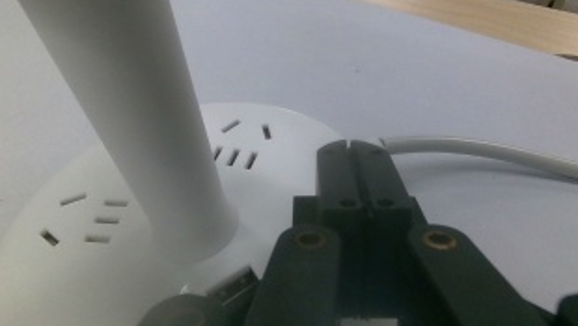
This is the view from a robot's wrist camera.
Query: Does the spot at column 521, row 17 or the stem at column 118, row 67 sit farther from the camera?
Result: The spot at column 521, row 17.
Query: If I'm looking through this camera, how far away is the spot at column 329, row 110?
Result: Estimated at 19.5 centimetres.
Query: Would the spot at column 82, row 298 be farther from the viewpoint than the spot at column 267, row 94?
Result: no
Query: Could you check which is nearer to the camera, the spot at column 276, row 60 or the spot at column 66, row 66?
Result: The nearer one is the spot at column 66, row 66.
Query: In this picture, how far from the camera is the spot at column 532, row 297?
Result: Its depth is about 12.4 centimetres.
Query: Distance from the stem at column 118, row 67 to the spot at column 329, row 110?
Result: Somewhere around 13.5 centimetres.
